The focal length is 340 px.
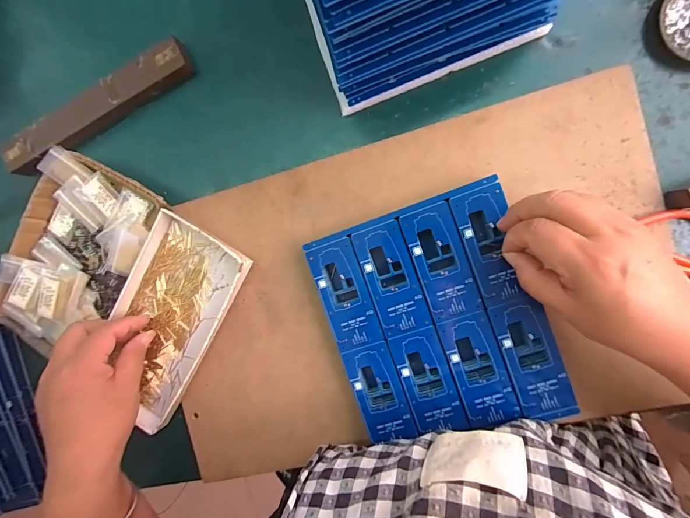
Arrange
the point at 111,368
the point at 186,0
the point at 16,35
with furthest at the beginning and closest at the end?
the point at 16,35
the point at 186,0
the point at 111,368

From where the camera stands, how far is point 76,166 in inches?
12.19

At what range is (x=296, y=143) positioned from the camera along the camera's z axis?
31.8 cm

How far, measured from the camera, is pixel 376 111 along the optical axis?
29.3cm

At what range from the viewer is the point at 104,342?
280 mm

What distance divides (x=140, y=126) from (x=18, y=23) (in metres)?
0.17

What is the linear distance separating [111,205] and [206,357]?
6.54 inches

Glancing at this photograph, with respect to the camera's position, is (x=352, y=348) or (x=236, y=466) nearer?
(x=352, y=348)

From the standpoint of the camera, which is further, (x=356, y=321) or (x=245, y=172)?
(x=245, y=172)

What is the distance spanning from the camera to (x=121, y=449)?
0.886 ft

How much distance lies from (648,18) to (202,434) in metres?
0.51

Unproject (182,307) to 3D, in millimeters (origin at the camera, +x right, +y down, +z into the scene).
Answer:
(-152, 46, 322)

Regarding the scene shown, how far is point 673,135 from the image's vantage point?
0.843 ft

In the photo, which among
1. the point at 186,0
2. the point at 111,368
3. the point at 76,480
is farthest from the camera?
the point at 186,0

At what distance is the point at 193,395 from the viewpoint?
0.33m

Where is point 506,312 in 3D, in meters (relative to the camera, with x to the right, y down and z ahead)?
(0.125, 0.042, 0.265)

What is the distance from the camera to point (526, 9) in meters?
0.24

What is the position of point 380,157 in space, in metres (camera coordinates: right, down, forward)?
(0.030, -0.086, 0.291)

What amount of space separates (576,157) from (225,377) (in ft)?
1.16

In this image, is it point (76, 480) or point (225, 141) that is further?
point (225, 141)

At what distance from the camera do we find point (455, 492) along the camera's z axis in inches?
7.48

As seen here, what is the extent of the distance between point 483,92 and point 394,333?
20.8 cm

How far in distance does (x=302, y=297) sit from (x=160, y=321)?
5.48 inches
